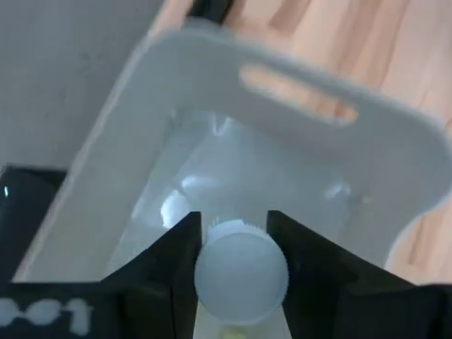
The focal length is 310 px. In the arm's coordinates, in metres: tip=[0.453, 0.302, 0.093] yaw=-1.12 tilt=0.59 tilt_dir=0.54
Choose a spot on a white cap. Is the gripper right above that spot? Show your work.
White cap: at (238, 254)
Where the gripper would land: (238, 225)
Error right in the image ≈ -0.001 m
Error up in the image ≈ -0.009 m
Image right, in the arm's axes = (cos(yaw), sin(yaw)) = (cos(-1.12), sin(-1.12)) = (0.436, -0.900)
Image up, in the arm's axes = (-sin(yaw), cos(yaw)) = (0.900, 0.436)
Move = error right × image right + error up × image up = -0.001 × (0.436, -0.900) + (-0.009) × (0.900, 0.436) = (-0.009, -0.003) m
Goal = tip + move = (0.453, 0.302) + (-0.009, -0.003) = (0.444, 0.299) m
Distance to move = √((-0.009)² + (-0.003)²) = 0.009 m
Lined up (within 0.02 m)? 0.009 < 0.02, so yes
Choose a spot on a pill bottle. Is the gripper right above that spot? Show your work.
Pill bottle: at (238, 273)
Where the gripper would land: (238, 225)
Error right in the image ≈ -0.001 m
Error up in the image ≈ -0.014 m
Image right, in the arm's axes = (cos(yaw), sin(yaw)) = (cos(-1.12), sin(-1.12)) = (0.436, -0.900)
Image up, in the arm's axes = (-sin(yaw), cos(yaw)) = (0.900, 0.436)
Move = error right × image right + error up × image up = -0.001 × (0.436, -0.900) + (-0.014) × (0.900, 0.436) = (-0.013, -0.005) m
Goal = tip + move = (0.453, 0.302) + (-0.013, -0.005) = (0.440, 0.297) m
Distance to move = √((-0.013)² + (-0.005)²) = 0.014 m
Lined up (within 0.02 m)? 0.014 < 0.02, so yes
